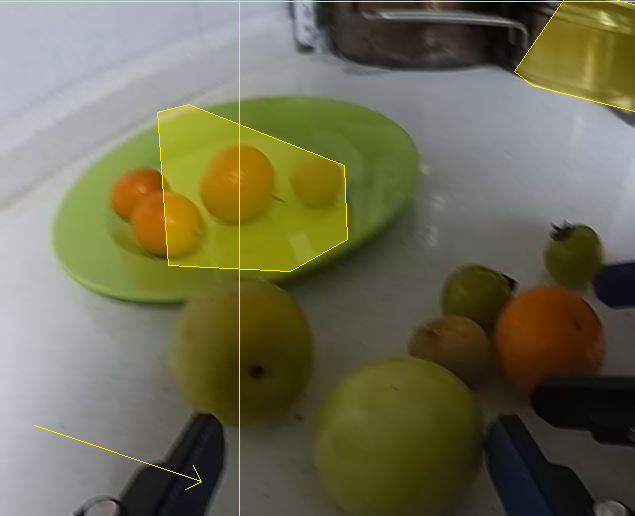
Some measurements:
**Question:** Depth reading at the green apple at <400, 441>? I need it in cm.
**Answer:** 10.4 centimeters

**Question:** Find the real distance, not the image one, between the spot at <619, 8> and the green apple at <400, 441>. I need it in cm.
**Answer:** 47.4 centimeters

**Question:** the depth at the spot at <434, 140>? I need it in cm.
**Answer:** 31.4 centimeters

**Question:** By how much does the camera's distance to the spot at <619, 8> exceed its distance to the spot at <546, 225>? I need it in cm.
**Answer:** 10.9 centimeters

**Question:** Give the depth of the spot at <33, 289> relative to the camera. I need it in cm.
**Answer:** 23.3 centimeters

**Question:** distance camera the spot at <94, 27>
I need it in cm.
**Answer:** 34.2 centimeters

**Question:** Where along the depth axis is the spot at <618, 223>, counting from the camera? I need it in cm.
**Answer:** 22.6 centimeters

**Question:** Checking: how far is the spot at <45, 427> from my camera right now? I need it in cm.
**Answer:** 16.0 centimeters

